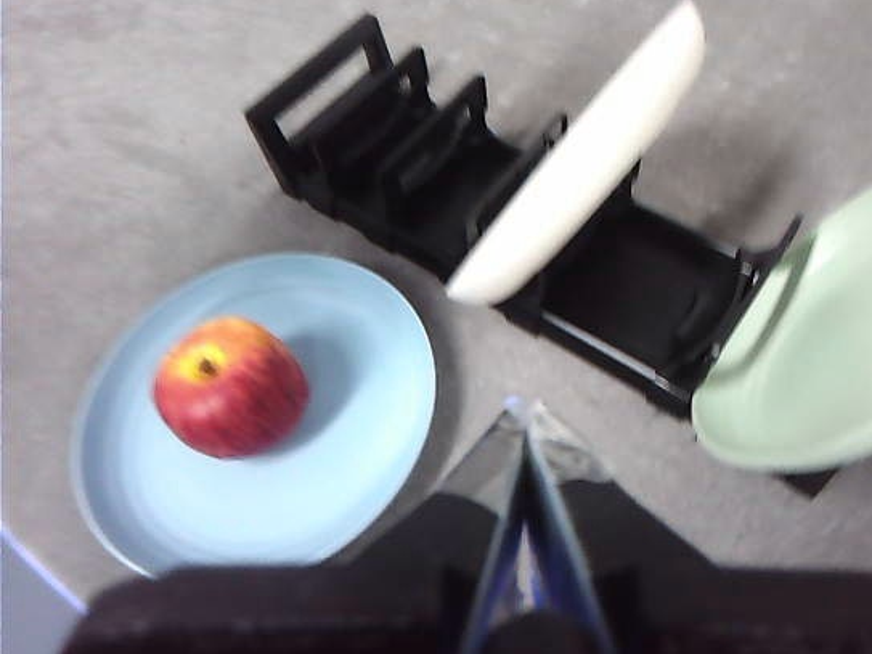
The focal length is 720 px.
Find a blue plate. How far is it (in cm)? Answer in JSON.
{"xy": [166, 505], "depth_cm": 39.5}
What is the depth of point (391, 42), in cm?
60.4
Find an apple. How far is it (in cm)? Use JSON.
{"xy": [230, 384], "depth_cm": 36.4}
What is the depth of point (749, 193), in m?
0.498
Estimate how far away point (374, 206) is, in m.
0.487
